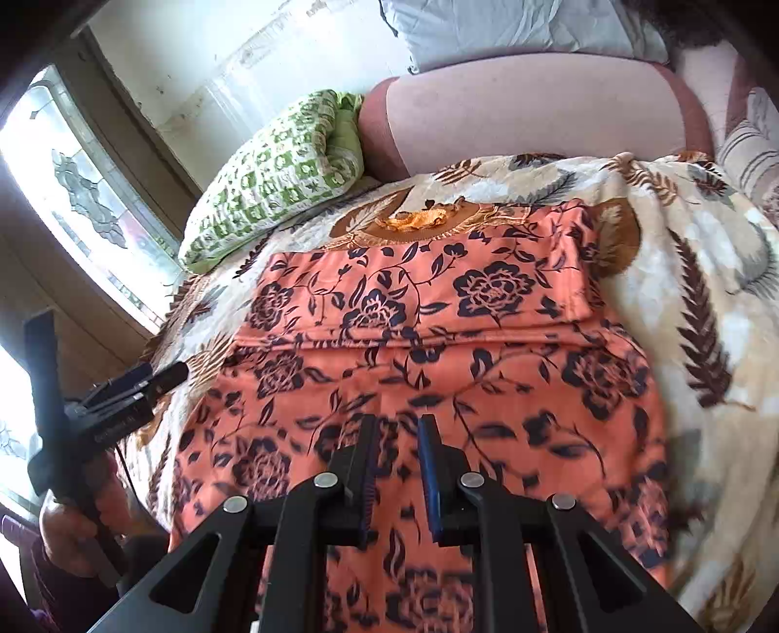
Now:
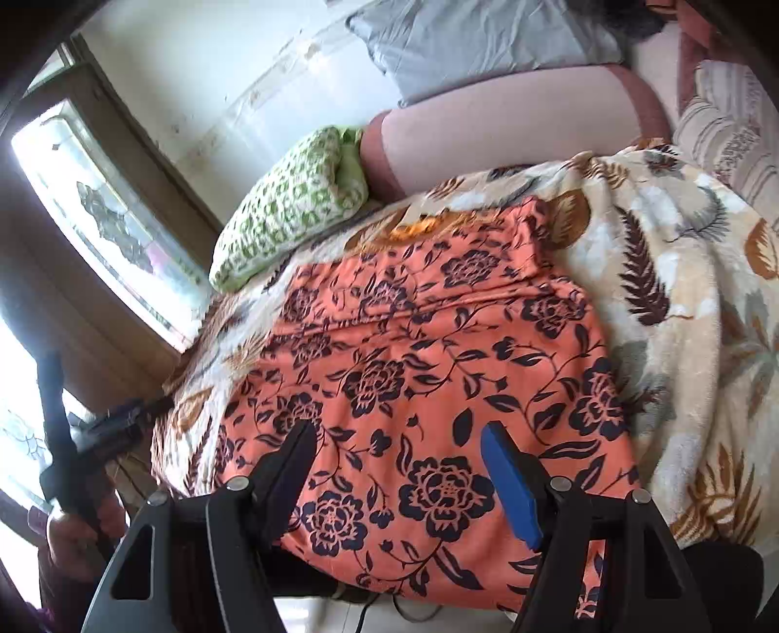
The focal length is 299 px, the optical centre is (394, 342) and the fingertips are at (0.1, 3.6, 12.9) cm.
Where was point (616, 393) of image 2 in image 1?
[667, 512]
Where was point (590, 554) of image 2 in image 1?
out of view
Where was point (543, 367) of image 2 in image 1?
[587, 464]
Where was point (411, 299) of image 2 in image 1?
[411, 324]
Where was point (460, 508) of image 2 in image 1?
[460, 626]
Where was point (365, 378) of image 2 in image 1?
[345, 437]
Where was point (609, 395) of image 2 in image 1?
[660, 515]
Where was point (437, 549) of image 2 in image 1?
out of view
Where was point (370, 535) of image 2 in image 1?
[350, 631]
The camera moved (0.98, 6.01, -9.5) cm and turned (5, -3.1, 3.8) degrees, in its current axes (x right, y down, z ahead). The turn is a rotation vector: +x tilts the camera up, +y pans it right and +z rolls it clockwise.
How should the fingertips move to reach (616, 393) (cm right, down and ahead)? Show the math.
Match in image 1: (667, 512)
Lens distortion: too large to triangulate
Estimated depth ≈ 17.8 cm
Right of the camera ≈ 16.7 cm
Down from the camera ≈ 3.9 cm
Offset = (right, down, depth) - fingertips = (16.7, 3.9, 17.8) - (0.1, 3.6, 12.9) = (16.6, 0.3, 4.9) cm
Between the fingers? no
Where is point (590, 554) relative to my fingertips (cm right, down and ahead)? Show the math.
Match in image 1: out of view, so can't triangulate
Estimated depth ≈ 12.1 cm
Right of the camera ≈ 12.3 cm
Down from the camera ≈ 13.4 cm
Offset = (right, down, depth) - fingertips = (12.3, 13.4, 12.1) - (0.1, 3.6, 12.9) = (12.2, 9.8, -0.8) cm
Between the fingers? no
